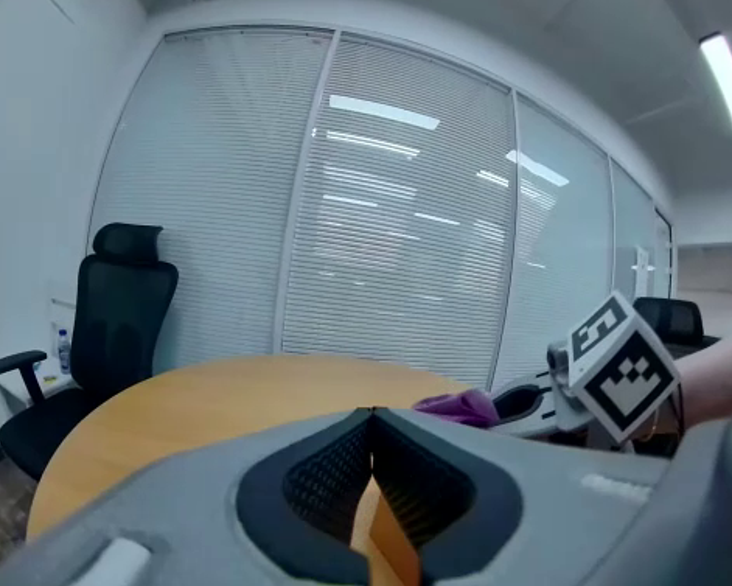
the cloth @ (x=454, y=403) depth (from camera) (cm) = 19.4
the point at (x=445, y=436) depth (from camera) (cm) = 7.1
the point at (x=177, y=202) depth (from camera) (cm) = 89.5
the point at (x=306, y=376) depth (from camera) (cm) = 68.4
